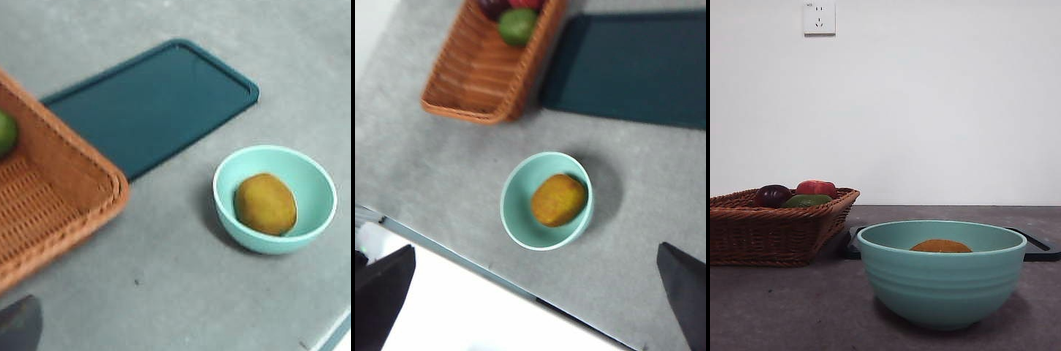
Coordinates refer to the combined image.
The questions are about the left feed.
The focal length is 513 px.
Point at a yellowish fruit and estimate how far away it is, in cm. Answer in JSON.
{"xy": [265, 203], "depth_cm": 49.9}
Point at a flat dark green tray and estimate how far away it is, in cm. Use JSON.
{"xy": [152, 103], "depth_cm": 63.3}
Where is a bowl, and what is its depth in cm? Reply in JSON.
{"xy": [299, 207], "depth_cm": 54.5}
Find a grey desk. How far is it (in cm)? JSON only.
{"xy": [339, 46], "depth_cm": 77.8}
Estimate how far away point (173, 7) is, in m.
0.793
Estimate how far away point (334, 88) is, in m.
0.708
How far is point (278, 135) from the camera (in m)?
0.630
